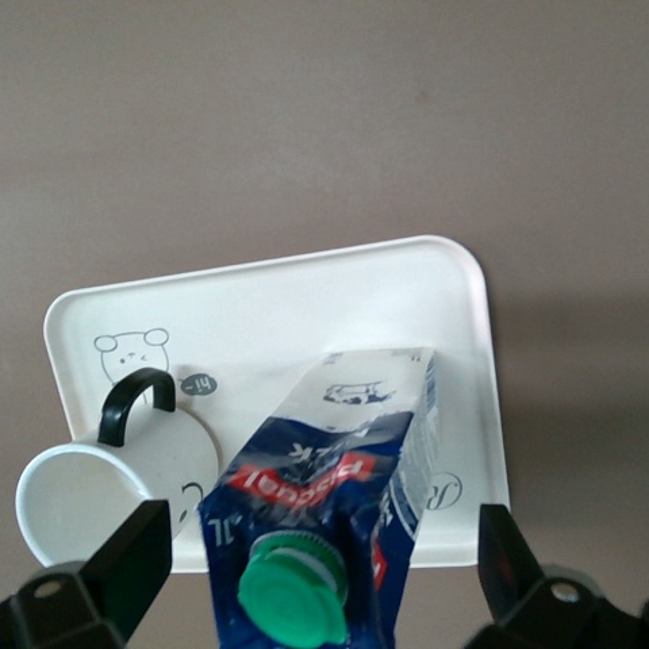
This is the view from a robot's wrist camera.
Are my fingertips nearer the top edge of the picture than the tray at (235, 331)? no
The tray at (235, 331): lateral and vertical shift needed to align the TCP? 0.074 m to the left; 0.034 m up
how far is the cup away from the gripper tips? approx. 0.256 m
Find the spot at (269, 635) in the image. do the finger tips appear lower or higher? higher
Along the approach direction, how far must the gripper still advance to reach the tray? approx. 0.197 m
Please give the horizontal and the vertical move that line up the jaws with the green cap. 0.009 m to the left; 0.011 m down
